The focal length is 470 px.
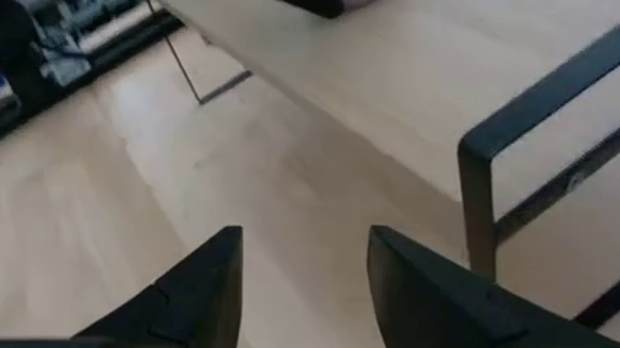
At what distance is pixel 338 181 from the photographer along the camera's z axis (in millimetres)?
383

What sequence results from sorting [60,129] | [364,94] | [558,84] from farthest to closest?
1. [60,129]
2. [364,94]
3. [558,84]

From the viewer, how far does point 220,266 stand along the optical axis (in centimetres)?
8.1

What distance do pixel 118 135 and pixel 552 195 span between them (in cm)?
48.7

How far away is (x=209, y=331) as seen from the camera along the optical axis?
69 millimetres

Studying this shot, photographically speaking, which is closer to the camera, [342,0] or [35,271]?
[342,0]

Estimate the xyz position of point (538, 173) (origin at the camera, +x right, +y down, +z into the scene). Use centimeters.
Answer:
(7.1, 0.0, 15.5)

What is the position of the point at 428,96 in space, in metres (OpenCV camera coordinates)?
(0.047, -0.032, 0.196)

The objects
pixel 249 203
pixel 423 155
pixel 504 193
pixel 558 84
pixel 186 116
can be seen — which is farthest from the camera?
pixel 186 116

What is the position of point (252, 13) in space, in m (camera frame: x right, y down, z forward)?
(-0.038, -0.105, 0.303)

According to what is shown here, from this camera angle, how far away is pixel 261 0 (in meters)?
0.313

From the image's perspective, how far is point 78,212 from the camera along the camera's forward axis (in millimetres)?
451

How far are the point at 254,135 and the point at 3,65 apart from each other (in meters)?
0.388

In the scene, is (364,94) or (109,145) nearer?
(364,94)

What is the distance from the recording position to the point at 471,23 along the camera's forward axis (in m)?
0.223

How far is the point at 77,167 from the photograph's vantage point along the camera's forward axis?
0.510 meters

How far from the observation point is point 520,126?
126 millimetres

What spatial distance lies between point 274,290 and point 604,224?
0.208m

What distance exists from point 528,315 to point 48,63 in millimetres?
725

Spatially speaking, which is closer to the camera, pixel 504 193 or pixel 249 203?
pixel 504 193

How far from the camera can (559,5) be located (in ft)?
0.700

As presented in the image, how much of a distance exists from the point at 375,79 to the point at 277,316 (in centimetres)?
17.6
